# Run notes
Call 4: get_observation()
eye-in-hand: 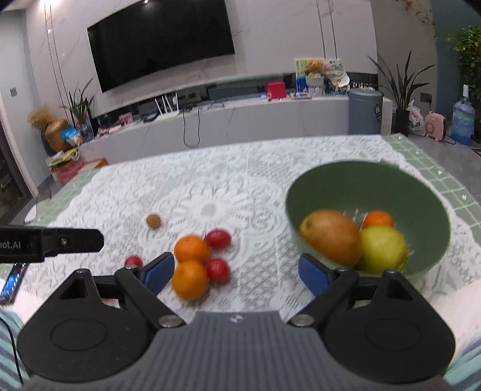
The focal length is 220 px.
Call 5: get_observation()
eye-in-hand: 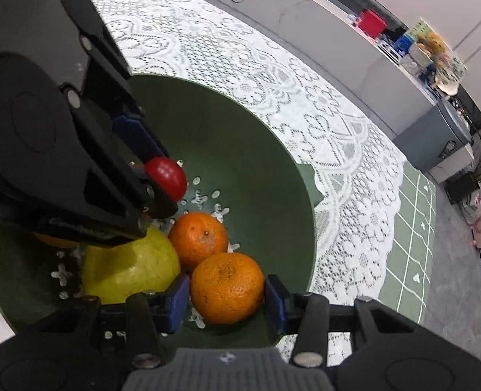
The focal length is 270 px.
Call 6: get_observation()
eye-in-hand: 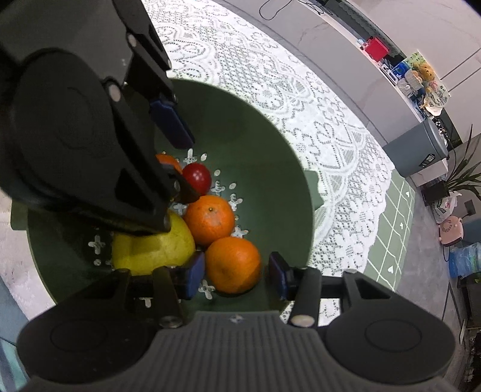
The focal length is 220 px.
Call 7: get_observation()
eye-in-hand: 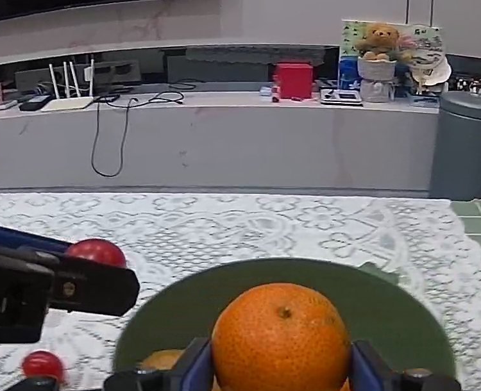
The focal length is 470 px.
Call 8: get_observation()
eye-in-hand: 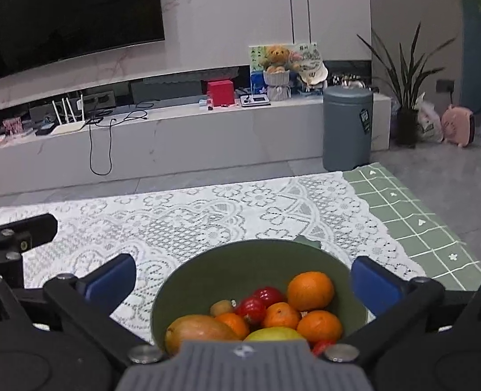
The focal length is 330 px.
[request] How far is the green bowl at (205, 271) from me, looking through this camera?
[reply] 14 inches
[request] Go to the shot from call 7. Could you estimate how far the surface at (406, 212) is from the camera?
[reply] 24 inches
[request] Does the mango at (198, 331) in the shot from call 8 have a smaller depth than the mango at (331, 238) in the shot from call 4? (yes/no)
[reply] no
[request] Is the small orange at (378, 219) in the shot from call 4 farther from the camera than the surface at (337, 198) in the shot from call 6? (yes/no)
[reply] no
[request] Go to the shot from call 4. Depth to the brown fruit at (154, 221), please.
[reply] 14 inches
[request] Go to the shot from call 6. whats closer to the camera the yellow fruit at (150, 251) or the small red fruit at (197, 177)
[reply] the yellow fruit
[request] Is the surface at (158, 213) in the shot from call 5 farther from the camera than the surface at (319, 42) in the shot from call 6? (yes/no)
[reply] no
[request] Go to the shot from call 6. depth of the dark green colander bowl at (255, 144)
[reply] 8 inches
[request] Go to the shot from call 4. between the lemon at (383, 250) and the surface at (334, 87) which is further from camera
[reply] the surface at (334, 87)
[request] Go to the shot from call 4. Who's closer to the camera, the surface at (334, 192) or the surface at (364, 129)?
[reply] the surface at (334, 192)
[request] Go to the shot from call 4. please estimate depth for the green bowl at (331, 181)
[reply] 12 inches
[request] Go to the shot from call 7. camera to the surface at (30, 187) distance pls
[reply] 73 inches
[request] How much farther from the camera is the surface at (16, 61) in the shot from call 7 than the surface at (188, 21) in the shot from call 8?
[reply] 12 inches
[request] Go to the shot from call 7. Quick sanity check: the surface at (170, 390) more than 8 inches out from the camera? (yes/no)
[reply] no
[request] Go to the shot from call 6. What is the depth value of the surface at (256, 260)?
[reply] 6 inches
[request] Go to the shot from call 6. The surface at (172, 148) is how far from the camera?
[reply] 8 inches
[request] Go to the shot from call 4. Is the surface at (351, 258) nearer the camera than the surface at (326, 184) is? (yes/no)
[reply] yes
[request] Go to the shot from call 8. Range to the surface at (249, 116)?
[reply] 66 inches
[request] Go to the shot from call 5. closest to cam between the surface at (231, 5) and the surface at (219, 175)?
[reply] the surface at (219, 175)
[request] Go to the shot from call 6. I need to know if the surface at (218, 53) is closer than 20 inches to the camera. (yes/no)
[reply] yes
